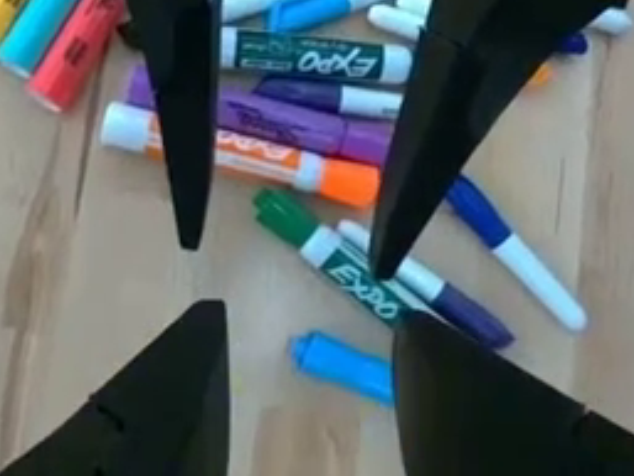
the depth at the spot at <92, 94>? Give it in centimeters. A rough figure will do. 34 centimeters
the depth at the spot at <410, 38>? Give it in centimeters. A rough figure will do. 36 centimeters
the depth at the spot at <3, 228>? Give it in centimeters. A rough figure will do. 32 centimeters
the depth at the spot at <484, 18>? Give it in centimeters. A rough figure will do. 14 centimeters
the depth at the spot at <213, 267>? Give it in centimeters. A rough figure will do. 34 centimeters
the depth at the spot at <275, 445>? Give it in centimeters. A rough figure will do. 33 centimeters
